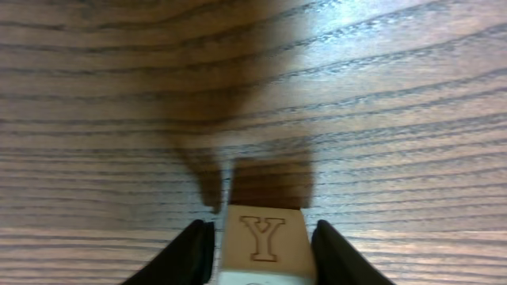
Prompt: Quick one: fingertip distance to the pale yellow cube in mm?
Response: 14 mm

